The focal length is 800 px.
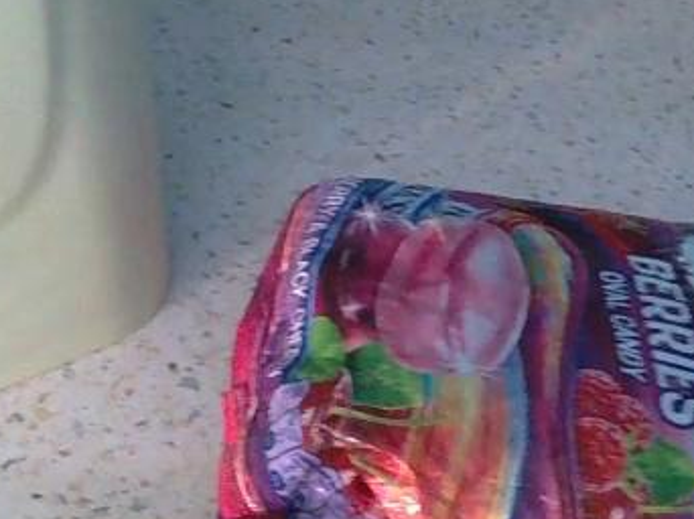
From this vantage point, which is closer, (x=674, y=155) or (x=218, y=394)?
(x=218, y=394)

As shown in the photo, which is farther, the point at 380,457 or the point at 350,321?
the point at 350,321

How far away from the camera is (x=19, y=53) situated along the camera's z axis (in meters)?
0.139

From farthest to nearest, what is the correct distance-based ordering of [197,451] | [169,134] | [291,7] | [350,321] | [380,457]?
[291,7] > [169,134] > [197,451] > [350,321] > [380,457]

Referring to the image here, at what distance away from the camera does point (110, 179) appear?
6.80 inches

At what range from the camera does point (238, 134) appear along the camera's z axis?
0.894 feet

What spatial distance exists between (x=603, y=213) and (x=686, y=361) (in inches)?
2.22

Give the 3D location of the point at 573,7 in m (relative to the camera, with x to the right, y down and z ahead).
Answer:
(0.095, -0.105, 0.348)

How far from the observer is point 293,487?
0.498 ft

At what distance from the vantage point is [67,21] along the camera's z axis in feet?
0.468

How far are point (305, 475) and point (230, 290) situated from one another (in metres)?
0.085

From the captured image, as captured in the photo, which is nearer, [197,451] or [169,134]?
[197,451]

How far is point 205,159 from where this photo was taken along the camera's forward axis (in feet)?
0.863

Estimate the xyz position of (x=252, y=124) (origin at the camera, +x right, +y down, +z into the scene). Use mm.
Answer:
(-32, -45, 277)

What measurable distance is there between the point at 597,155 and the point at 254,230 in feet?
0.402

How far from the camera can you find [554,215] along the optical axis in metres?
0.198

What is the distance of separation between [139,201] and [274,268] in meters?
0.037

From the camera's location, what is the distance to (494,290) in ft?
0.559

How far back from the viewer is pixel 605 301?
17.3 centimetres

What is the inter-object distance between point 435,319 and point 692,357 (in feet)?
0.177

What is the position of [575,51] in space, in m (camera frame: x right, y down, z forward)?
(0.090, -0.081, 0.323)

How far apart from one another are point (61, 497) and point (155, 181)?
77mm

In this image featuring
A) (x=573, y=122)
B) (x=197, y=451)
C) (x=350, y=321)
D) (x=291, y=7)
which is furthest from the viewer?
(x=291, y=7)
